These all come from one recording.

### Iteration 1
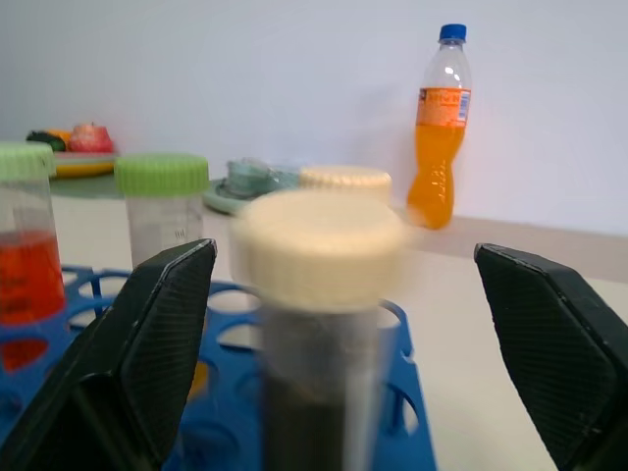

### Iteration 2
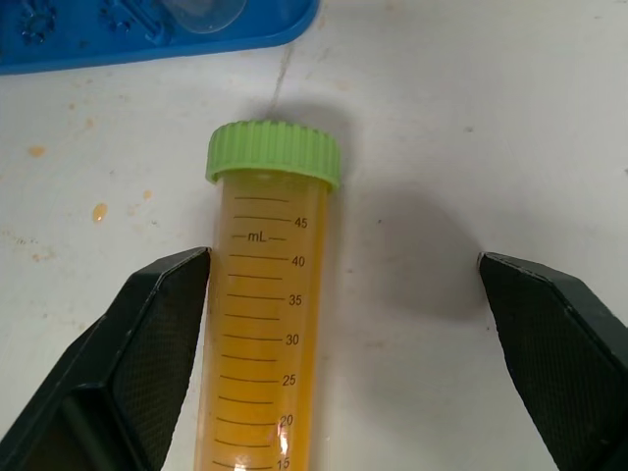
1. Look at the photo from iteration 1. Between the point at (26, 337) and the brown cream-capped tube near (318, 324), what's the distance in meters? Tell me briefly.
Looks like 0.144 meters.
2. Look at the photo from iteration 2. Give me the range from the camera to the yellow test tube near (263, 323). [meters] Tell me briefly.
0.093 meters or so.

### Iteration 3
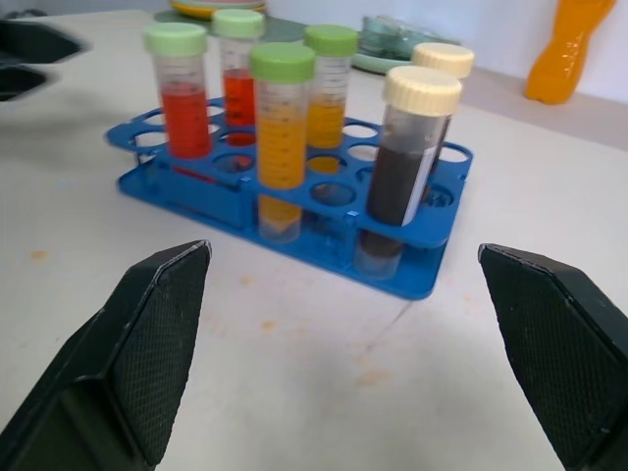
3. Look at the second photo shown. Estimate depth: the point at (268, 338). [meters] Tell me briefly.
Roughly 0.092 meters from the viewpoint.
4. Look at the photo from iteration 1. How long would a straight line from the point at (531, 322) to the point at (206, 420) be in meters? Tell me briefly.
About 0.093 meters, straight-line.
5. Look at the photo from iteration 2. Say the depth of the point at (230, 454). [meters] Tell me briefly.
It's roughly 0.090 meters from the lens.
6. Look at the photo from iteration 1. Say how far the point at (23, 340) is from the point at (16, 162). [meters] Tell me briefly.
Roughly 0.071 meters in a straight line.
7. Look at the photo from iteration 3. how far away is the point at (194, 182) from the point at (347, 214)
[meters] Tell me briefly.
Close to 0.105 meters.
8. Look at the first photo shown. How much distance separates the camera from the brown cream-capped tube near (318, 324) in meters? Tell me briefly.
Approximately 0.074 meters.
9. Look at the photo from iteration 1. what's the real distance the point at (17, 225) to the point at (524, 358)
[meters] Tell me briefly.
Around 0.181 meters, point to point.
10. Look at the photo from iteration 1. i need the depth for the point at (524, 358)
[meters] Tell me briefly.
0.079 meters.
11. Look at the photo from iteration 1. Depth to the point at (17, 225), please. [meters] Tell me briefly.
It's 0.155 meters away.
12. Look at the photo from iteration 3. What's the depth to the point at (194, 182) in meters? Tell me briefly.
It's 0.252 meters away.
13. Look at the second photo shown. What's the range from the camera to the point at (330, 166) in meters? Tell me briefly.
Approximately 0.098 meters.
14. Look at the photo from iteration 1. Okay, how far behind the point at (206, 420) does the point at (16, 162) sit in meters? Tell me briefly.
It's 0.031 meters deeper.
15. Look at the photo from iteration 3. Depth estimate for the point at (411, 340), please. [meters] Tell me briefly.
Roughly 0.204 meters from the viewpoint.
